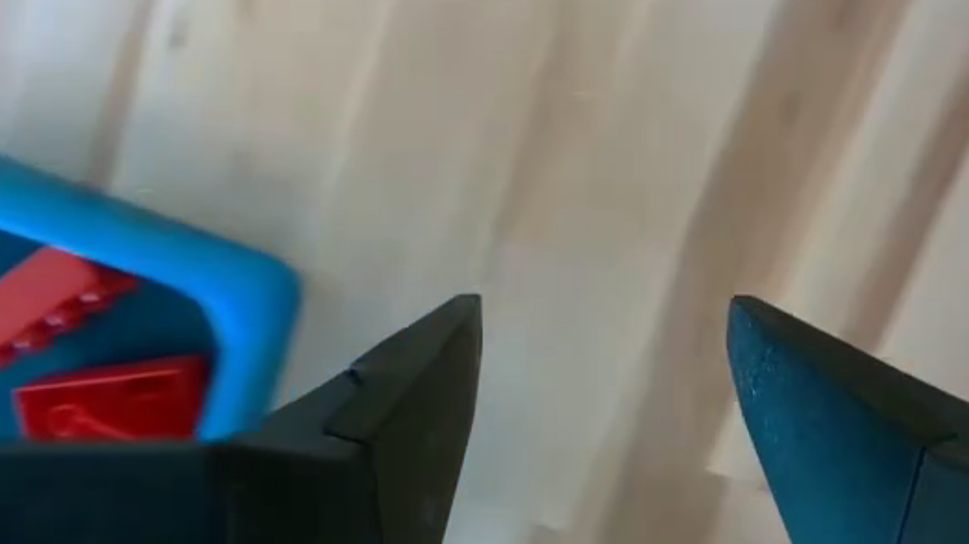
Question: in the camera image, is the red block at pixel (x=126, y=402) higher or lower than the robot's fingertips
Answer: lower

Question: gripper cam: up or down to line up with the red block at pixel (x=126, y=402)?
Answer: down

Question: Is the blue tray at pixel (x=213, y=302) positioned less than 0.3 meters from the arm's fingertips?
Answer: yep

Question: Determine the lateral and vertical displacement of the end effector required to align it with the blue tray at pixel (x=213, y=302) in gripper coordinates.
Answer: left: 0.142 meters, down: 0.050 meters

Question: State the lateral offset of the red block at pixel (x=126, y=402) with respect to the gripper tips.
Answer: left: 0.174 meters

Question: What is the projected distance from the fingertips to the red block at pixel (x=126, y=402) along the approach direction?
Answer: 0.090 meters

